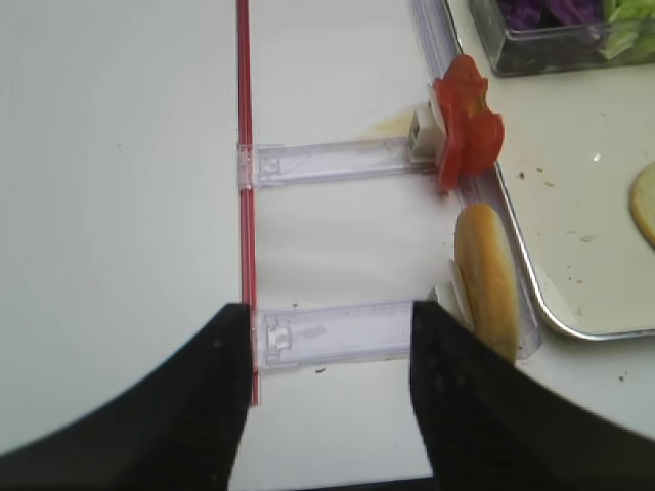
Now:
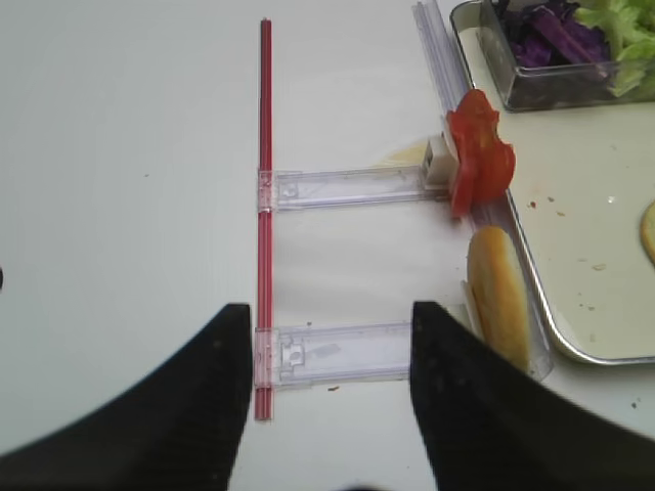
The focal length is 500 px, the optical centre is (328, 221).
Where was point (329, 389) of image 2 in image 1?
[316, 371]
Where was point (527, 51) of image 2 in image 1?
[517, 11]
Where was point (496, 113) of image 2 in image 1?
[485, 80]
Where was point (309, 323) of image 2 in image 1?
[295, 305]
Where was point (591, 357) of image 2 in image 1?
[578, 332]
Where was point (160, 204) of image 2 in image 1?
[135, 182]
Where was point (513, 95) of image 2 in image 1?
[502, 59]
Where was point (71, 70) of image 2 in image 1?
[34, 38]
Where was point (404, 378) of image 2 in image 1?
[392, 360]
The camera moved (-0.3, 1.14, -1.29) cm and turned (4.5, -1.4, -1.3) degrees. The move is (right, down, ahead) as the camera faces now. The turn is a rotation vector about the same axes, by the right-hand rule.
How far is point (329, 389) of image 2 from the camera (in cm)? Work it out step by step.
In image 1: (316, 371)
Lens distortion: small
With the camera's turn undone = (316, 371) rotated by (-4.5, 1.4, 1.3) degrees = (324, 415)
Parallax in y = 415 - 389 = 26 px
Pixels from centre = 415 - 221 = 194 px
Depth = (focal length × move down - pixels from centre × move ahead) / parallax = (500 × 1.14 - 194 × (-1.29)) / 26 = (570 - (-250.26)) / 26 = 820.26 / 26 = 31.5 cm
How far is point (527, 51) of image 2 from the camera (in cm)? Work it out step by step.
In image 1: (517, 11)
Lens distortion: small
With the camera's turn undone = (517, 11) rotated by (-4.5, 1.4, 1.3) degrees = (530, 58)
Parallax in y = 58 - 51 = 7 px, too small to triangulate
Depth ≈ 45.5 cm
